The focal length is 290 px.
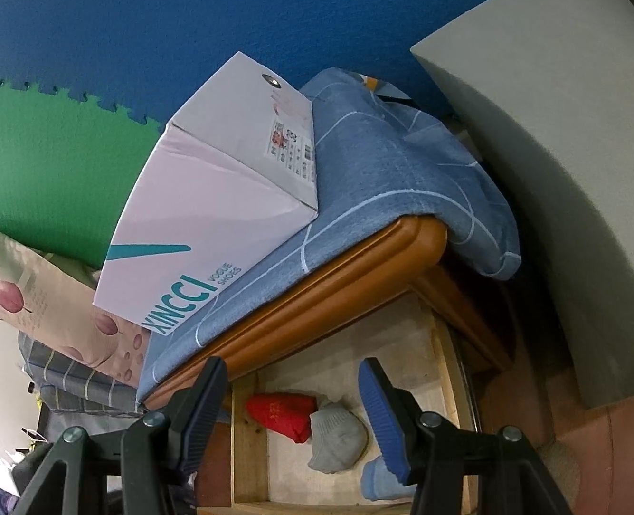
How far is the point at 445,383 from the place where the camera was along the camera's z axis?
22.9 centimetres

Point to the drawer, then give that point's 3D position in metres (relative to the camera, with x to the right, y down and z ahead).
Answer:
(250, 440), at (-0.110, 0.310, 0.417)

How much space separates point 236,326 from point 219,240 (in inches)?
2.65

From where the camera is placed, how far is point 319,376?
43.0 centimetres

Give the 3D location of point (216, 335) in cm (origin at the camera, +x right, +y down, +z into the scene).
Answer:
(-7.9, 6.1, 21.6)

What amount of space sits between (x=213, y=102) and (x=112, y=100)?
0.445 metres

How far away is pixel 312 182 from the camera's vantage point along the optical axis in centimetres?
21.6

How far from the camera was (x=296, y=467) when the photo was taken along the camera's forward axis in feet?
1.204

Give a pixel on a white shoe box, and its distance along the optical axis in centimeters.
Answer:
(212, 203), 18.3 centimeters

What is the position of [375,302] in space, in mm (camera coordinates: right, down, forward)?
(36, 27, 174)

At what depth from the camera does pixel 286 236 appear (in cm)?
21.0

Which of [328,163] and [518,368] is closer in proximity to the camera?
[328,163]

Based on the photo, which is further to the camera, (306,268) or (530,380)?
(530,380)

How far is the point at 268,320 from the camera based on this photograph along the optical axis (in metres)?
0.193

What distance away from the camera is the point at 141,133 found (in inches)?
19.41

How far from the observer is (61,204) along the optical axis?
57.8cm

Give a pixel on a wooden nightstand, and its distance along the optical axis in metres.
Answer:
(345, 269), 0.161 metres

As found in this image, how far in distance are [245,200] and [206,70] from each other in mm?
398

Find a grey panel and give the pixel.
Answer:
(558, 193)

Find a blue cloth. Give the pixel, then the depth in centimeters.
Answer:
(392, 155), 17.8 centimeters

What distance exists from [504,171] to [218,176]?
312mm

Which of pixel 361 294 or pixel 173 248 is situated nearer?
pixel 361 294
